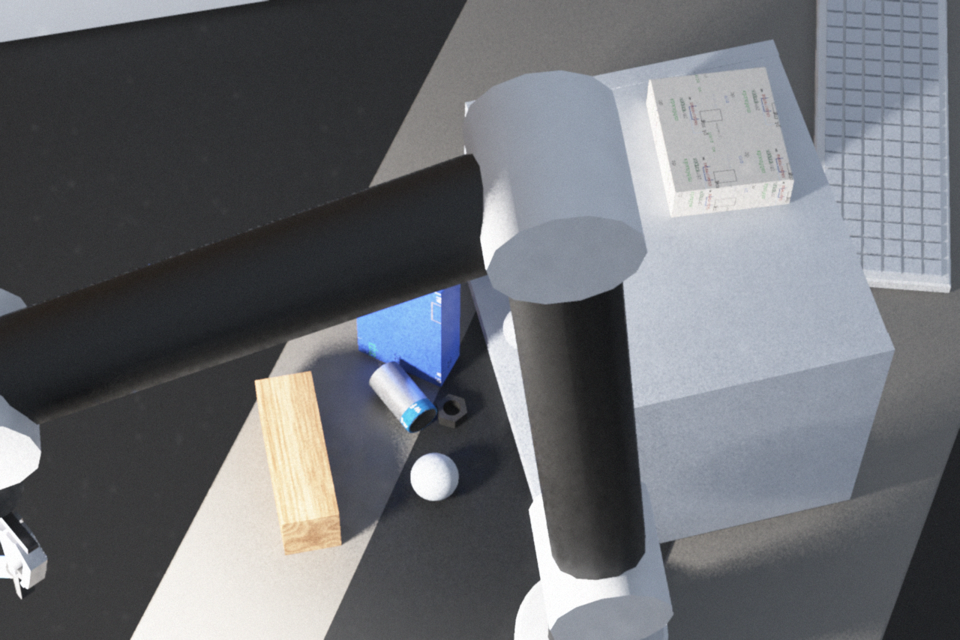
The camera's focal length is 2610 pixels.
What's the distance to pixel [319, 37] from the camera position, in metres? Number only.
3.38
How far does the block @ [298, 463] lie from the point of view of this shot, in metres? Number only.
2.29
Looking at this photo, what's the depth of the ball @ [434, 477], in metres? Number only.
2.31
Guess how far the battery @ [403, 396] is from the lens. [metres] Number only.
2.36
From the camera, how far is the nut @ [453, 403], in metres? Number only.
2.39
What is the depth value of pixel [925, 35], in metres? Number only.
2.60
If you measured from the camera, would pixel [62, 569] or pixel [212, 609] be closer?
pixel [212, 609]
